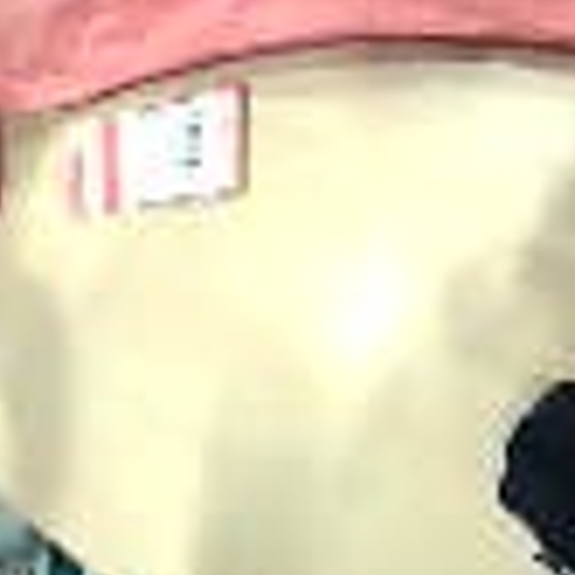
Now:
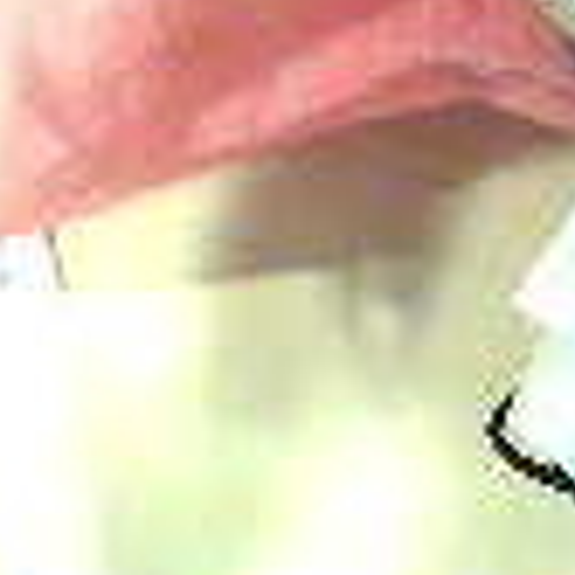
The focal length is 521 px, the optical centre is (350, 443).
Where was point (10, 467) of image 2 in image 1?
[110, 362]
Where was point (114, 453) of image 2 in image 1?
[214, 338]
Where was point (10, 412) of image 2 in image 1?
[120, 307]
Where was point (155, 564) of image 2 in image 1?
[235, 449]
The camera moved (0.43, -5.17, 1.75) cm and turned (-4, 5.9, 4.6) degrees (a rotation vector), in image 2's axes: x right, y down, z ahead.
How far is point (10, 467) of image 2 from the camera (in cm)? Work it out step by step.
In image 1: (110, 362)
Lens distortion: too large to triangulate
Estimated depth ≈ 18.9 cm
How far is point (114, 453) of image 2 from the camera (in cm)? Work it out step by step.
In image 1: (214, 338)
Lens distortion: too large to triangulate
Estimated depth ≈ 16.7 cm
